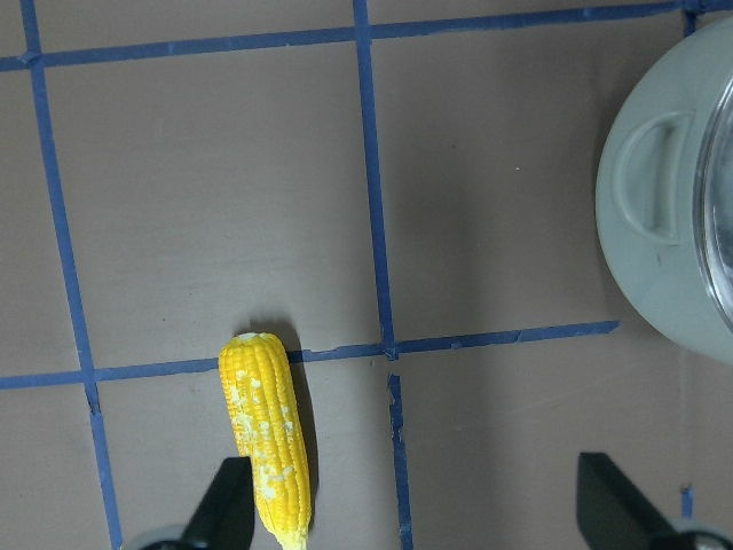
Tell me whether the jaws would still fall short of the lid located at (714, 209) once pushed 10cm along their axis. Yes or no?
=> yes
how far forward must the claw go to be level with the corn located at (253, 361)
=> 20.9cm
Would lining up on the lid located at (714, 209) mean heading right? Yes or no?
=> yes
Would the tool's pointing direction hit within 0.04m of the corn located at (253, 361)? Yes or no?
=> no
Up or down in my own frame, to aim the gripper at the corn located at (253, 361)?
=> down
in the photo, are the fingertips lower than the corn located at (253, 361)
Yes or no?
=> yes
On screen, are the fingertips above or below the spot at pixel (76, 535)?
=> above
